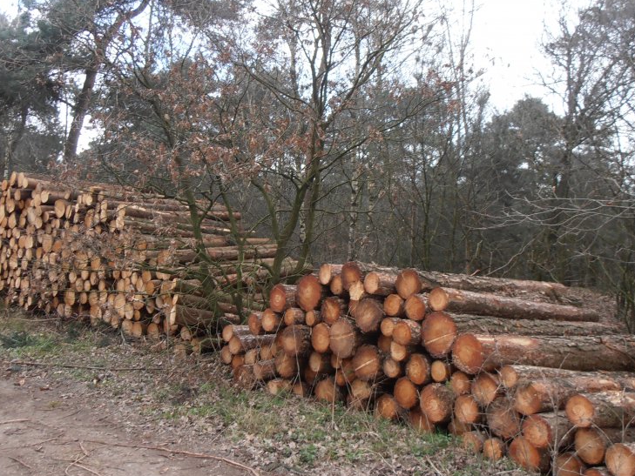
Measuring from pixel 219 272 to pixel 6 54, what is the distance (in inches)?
241

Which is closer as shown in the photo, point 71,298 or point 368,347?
point 368,347

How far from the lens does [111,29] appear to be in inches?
322

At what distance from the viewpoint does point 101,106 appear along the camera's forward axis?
8751 millimetres

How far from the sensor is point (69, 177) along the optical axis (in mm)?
8280

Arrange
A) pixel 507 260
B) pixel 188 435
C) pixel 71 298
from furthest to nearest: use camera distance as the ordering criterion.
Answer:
pixel 507 260, pixel 71 298, pixel 188 435

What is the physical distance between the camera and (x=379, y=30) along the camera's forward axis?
846 centimetres

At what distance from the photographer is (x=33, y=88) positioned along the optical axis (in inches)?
680

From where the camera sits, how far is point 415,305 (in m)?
5.76

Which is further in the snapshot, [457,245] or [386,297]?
[457,245]

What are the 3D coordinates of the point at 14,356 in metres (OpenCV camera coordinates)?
(-3.83, 1.49, 7.85)

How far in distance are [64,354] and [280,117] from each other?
4.19m

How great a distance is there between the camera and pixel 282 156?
758 centimetres

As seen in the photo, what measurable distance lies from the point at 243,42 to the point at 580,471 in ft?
21.4

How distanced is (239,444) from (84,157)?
5.01 meters

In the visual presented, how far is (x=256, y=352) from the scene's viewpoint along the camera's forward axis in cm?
682

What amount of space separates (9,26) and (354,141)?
1582 cm

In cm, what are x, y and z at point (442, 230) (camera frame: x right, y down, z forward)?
(318, -21, 1602)

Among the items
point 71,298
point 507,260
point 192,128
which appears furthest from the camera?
point 507,260

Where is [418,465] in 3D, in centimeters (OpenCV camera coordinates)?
(75, 169, 478)

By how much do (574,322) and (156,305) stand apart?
522 centimetres

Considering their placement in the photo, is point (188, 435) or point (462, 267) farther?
point (462, 267)

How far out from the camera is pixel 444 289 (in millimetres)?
5711
